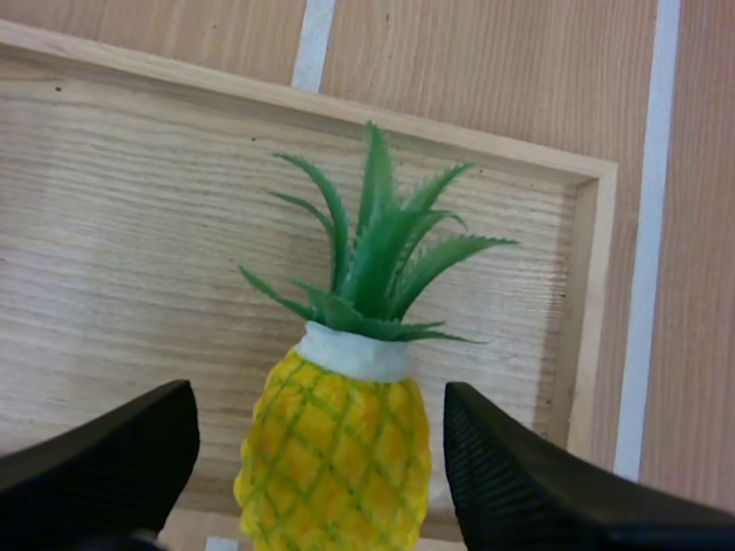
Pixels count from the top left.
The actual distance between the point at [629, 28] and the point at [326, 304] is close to 8.1 inches.
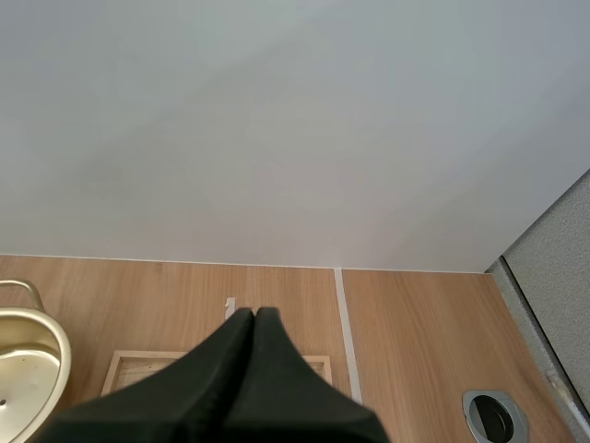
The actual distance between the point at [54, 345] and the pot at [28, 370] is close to 1.8 inches.
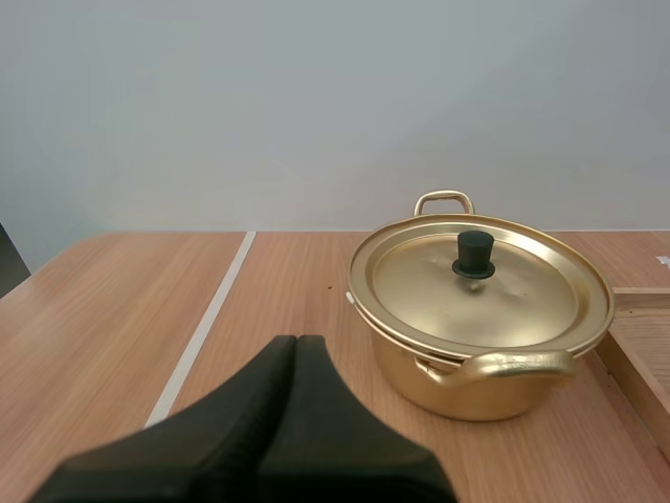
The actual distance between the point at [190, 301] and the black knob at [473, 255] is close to 10.3 inches.
